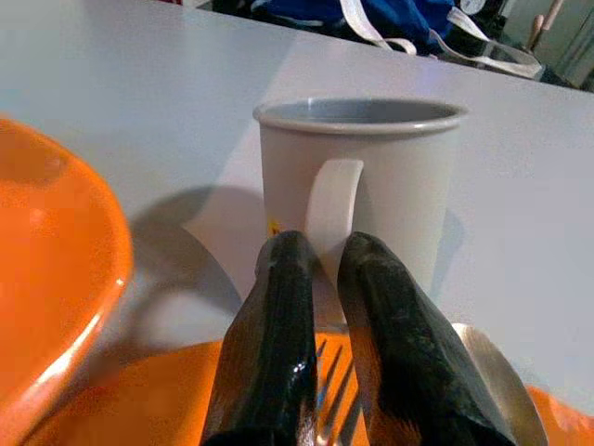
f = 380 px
Tell me how far it is between the spot at pixel 103,190 and the spot at pixel 558,403.
(A) 188 mm (B) 305 mm
A
How far into the scene is the spot at pixel 103,190, counting from the camera?
(A) 91 mm (B) 218 mm (C) 338 mm (D) 141 mm
D
Estimate depth: the spot at pixel 373,134.
(A) 516 mm (B) 113 mm (C) 241 mm (D) 53 mm
B
Of the spot at pixel 257,287 and the spot at pixel 558,403, which is a longer way from the camera?
(A) the spot at pixel 257,287 (B) the spot at pixel 558,403
B
Depth to the spot at pixel 576,379, please.
(A) 70 mm (B) 152 mm (C) 723 mm (D) 331 mm
B
How far away from the viewer does the spot at pixel 584,342 sit?
(A) 100 mm (B) 283 mm (C) 168 mm
C
What depth does the camera see the spot at pixel 479,57 at?
(A) 61 mm (B) 278 mm (C) 594 mm (D) 130 mm
C
